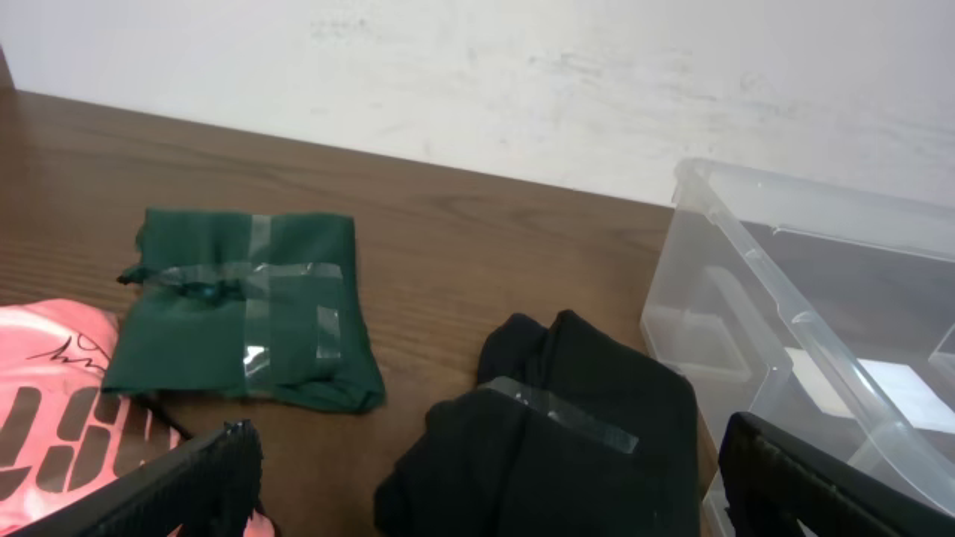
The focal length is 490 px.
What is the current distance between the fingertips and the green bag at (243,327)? 21.0 centimeters
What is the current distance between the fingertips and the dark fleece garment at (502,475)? 12.8 centimeters
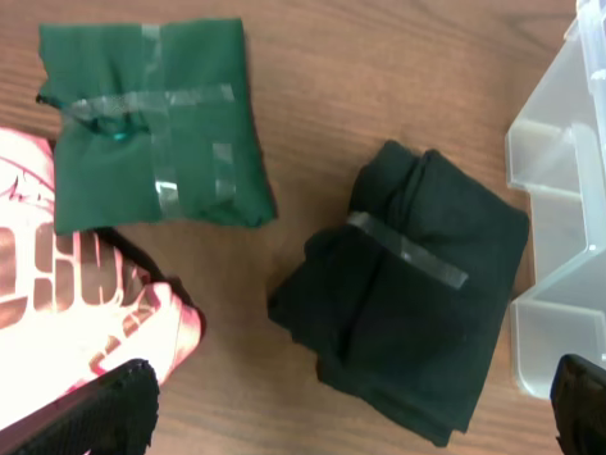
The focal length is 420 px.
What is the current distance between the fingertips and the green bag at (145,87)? 26.8 centimeters
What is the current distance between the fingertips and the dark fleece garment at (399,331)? 15.4 centimeters
